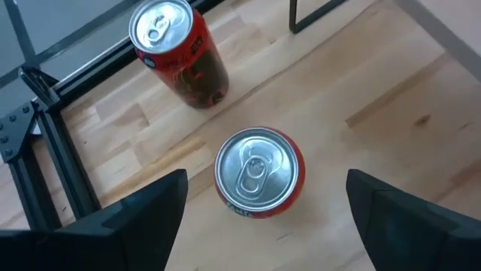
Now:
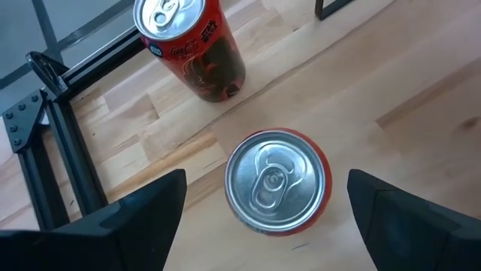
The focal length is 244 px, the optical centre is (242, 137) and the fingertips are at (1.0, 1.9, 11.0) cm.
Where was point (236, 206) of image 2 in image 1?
[225, 193]
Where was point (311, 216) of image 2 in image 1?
[288, 197]
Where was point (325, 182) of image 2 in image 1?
[299, 169]
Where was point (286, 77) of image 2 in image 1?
[266, 85]
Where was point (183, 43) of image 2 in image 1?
[173, 55]
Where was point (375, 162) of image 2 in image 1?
[346, 157]
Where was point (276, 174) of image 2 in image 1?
[258, 163]
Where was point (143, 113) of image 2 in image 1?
[134, 120]
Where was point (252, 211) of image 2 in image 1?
[238, 196]
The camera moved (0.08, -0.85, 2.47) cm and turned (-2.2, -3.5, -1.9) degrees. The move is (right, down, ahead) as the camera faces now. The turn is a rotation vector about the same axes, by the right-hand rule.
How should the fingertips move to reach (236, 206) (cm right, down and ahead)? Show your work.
Match in image 1: (225, 193)
Lens distortion: small
Corrected for the turn = (225, 193) rotated by (2.2, 3.5, 1.9) degrees = (238, 183)
Parallax in y = 183 - 206 = -23 px
Pixels from centre = 183 - 137 = 46 px
Depth = (focal length · move down - pixels from centre · move ahead) / parallax = (244 · (-0.85) - 46 · 2.47) / (-23) = (-207.4 - 113.62) / (-23) = -321.02 / (-23) = 14.0 cm
Right of the camera = (x - centre x) · depth / focal length = (236 - 242) · 14.0 / 244 = -0.3 cm
Down from the camera = (y - centre y) · depth / focal length = (206 - 137) · 14.0 / 244 = 4.0 cm
Offset = (right, down, depth) - fingertips = (-0.3, 4.0, 14.0) - (1.0, 1.9, 11.0) = (-1.3, 2.1, 3.0) cm
Between the fingers? no
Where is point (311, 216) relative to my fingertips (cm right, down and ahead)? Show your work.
Match in image 1: (288, 197)
Lens distortion: small
Corrected for the turn = (288, 197) rotated by (2.2, 3.5, 1.9) degrees = (301, 190)
Parallax in y = 190 - 216 = -26 px
Pixels from centre = 190 - 137 = 53 px
Depth = (focal length · move down - pixels from centre · move ahead) / parallax = (244 · (-0.85) - 53 · 2.47) / (-26) = (-207.4 - 130.91) / (-26) = -338.31 / (-26) = 13.0 cm
Right of the camera = (x - centre x) · depth / focal length = (311 - 242) · 13.0 / 244 = 3.7 cm
Down from the camera = (y - centre y) · depth / focal length = (216 - 137) · 13.0 / 244 = 4.2 cm
Offset = (right, down, depth) - fingertips = (3.7, 4.2, 13.0) - (1.0, 1.9, 11.0) = (2.7, 2.3, 2.0) cm
Between the fingers? no
